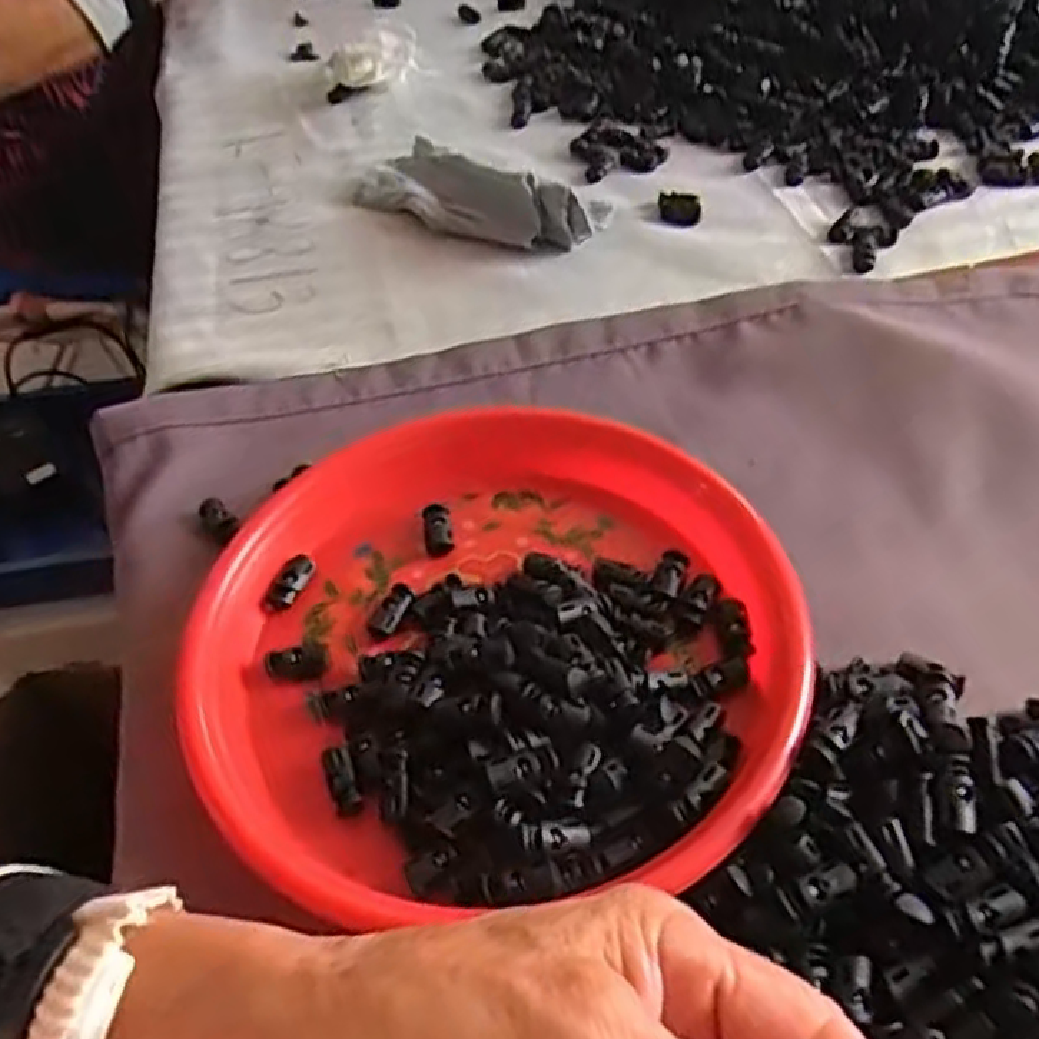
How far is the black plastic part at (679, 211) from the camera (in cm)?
63.4
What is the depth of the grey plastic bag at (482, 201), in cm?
63.4
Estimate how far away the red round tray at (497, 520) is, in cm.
40.7
